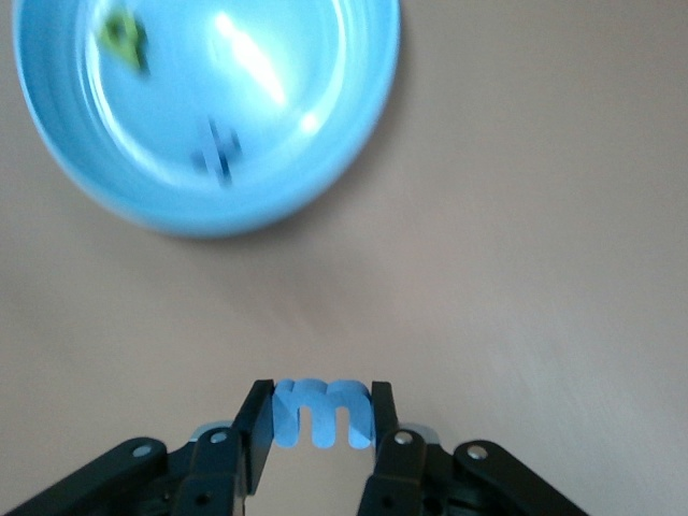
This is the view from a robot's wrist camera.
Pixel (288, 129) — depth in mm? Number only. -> 222
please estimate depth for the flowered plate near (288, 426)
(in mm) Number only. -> Not in the image
